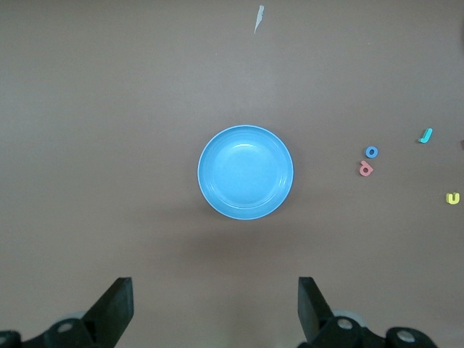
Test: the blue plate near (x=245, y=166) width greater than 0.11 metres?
yes

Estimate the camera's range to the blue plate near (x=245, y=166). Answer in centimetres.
59.7

